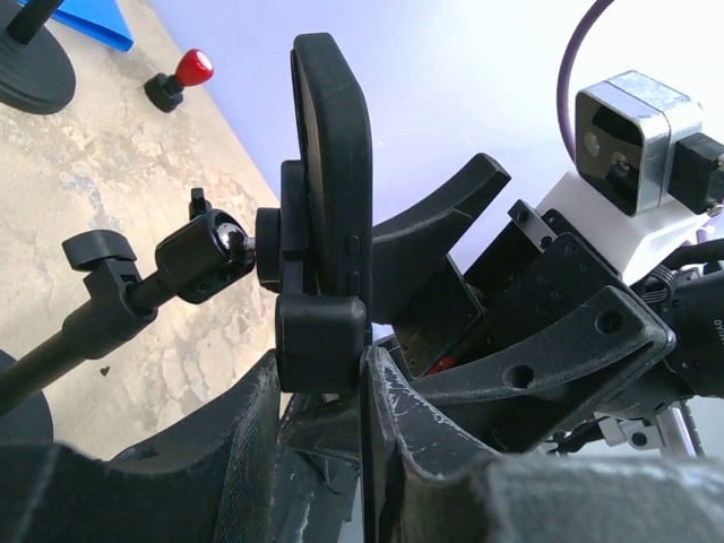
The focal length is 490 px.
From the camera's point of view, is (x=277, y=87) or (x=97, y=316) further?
(x=277, y=87)

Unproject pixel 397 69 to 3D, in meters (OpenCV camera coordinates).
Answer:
(0.050, -0.289, 0.700)

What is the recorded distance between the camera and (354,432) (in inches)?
6.43

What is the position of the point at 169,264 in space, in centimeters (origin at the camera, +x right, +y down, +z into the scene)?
(-7.4, -0.3, 18.5)

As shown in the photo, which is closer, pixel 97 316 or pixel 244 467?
pixel 244 467

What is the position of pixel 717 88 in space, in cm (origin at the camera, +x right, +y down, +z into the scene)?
(45.8, -23.5, 63.1)

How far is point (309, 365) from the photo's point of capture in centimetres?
13.5

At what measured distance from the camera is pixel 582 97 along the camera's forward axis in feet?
0.601

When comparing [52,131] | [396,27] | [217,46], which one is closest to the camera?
[52,131]

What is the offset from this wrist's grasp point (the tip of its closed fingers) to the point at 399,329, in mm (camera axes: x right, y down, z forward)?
(29, 3, 100)

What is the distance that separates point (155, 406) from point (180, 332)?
7.9 centimetres

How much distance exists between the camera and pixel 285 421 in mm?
158

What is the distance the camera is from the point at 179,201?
0.511m

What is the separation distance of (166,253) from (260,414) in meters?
0.111

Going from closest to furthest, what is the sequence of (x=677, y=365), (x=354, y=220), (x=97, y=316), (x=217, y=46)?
(x=354, y=220) → (x=97, y=316) → (x=677, y=365) → (x=217, y=46)

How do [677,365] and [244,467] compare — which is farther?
[677,365]

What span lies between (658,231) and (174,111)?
22.17 inches

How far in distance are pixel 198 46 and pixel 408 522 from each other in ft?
2.638

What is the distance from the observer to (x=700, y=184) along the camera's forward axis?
0.540ft

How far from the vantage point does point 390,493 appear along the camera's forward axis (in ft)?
0.267

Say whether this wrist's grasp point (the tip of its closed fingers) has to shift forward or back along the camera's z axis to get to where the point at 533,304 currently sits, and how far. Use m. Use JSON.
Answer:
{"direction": "forward", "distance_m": 0.047}

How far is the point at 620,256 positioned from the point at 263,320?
1.392ft

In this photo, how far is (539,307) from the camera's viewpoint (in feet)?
0.630

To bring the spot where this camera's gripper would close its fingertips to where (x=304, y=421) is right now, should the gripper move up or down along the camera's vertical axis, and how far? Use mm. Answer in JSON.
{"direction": "down", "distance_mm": 22}

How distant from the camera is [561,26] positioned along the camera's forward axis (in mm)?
648

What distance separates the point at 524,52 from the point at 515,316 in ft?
1.917

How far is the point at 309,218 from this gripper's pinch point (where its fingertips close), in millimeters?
43
